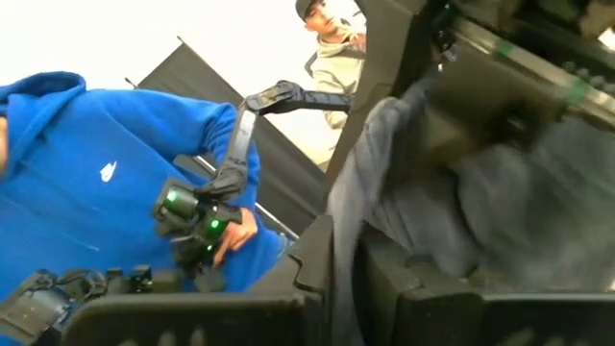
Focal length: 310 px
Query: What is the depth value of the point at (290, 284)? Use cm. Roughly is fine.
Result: Looks like 6 cm.
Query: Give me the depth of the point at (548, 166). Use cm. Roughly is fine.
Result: It's roughly 12 cm from the lens.
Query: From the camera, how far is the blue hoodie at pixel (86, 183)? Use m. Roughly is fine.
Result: 0.64 m.
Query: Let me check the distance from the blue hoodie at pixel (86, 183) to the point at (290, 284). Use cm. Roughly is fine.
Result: It comes to 74 cm.
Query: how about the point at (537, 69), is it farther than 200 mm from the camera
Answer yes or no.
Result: No.
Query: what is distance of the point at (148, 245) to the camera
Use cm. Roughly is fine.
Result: Its depth is about 66 cm.
